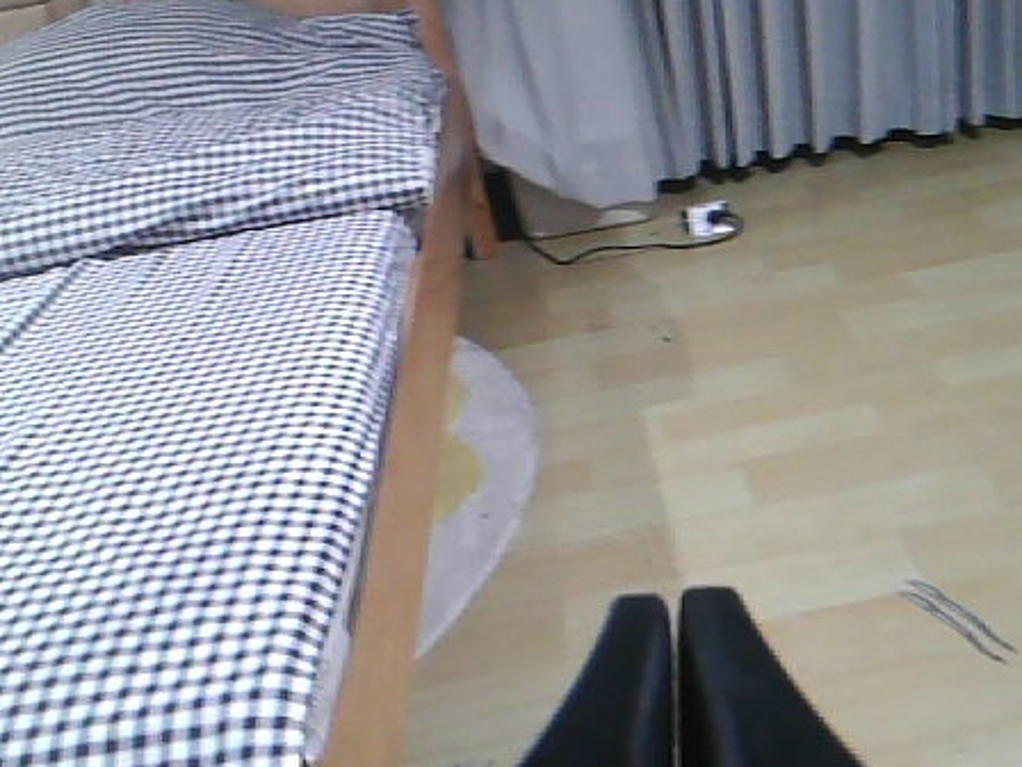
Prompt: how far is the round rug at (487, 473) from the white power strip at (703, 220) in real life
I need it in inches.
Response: 42.3

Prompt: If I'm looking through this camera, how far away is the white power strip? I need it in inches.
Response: 107.0

